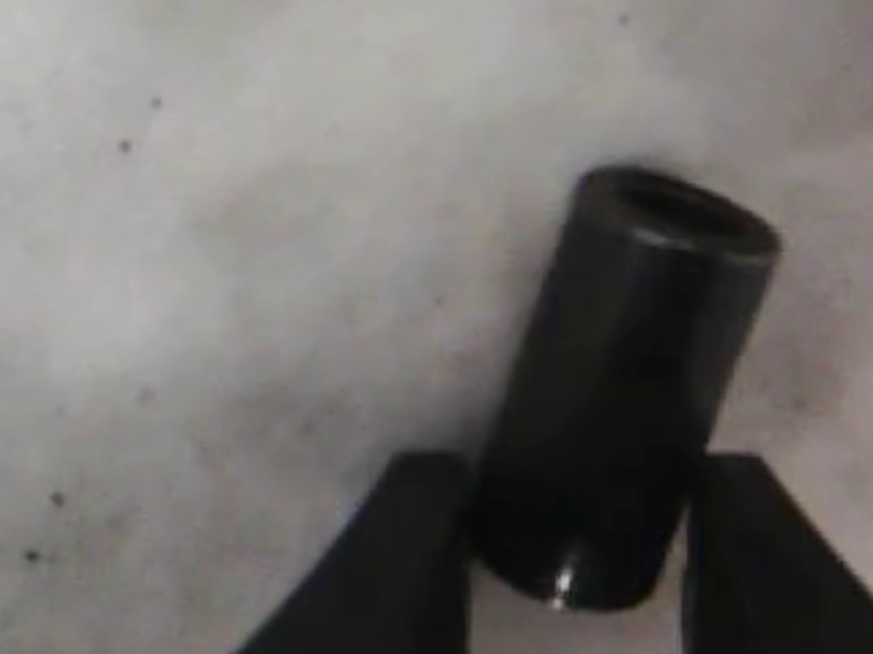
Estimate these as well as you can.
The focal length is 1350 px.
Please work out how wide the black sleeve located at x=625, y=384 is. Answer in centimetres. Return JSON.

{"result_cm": 1.7}

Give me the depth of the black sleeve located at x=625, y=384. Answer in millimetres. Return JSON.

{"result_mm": 107}

